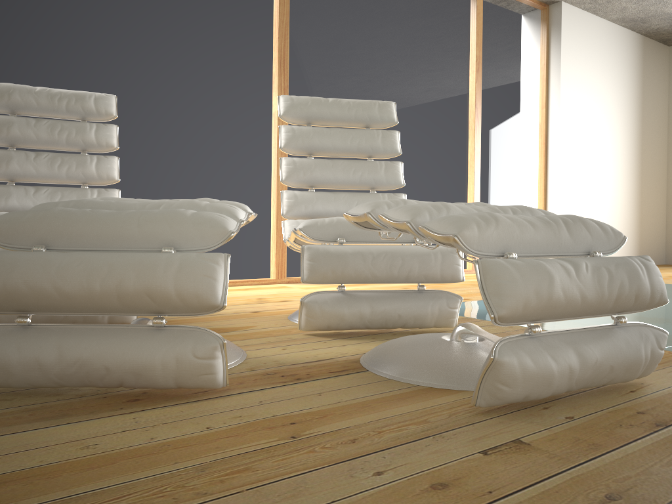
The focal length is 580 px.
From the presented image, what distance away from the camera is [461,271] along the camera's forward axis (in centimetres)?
197

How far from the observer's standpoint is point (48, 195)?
2.40 metres

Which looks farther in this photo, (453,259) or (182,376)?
(453,259)

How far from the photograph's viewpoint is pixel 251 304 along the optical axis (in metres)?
2.68

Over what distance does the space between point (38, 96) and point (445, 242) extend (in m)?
2.10

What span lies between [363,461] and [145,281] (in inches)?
22.4

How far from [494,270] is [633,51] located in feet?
19.8

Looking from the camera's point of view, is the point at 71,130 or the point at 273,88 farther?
the point at 273,88

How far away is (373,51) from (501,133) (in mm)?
1517

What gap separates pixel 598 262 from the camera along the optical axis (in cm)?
125

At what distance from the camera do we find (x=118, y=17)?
3105 mm

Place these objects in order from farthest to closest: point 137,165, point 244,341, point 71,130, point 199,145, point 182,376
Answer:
point 199,145, point 137,165, point 71,130, point 244,341, point 182,376

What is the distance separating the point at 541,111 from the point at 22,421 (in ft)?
17.0

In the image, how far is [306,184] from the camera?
2.56 meters

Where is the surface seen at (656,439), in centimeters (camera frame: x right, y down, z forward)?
(55, 35, 100)

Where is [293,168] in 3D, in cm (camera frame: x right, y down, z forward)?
(-19, -28, 252)

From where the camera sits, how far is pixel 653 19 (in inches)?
225

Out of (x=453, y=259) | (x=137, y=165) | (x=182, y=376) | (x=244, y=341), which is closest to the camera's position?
(x=182, y=376)

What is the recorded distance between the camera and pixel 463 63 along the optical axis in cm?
473

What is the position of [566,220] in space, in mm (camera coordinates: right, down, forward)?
(545, -34, 1374)

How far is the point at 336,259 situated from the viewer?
6.15 feet

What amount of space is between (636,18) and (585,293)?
5.59 metres

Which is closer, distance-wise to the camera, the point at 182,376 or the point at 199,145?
the point at 182,376
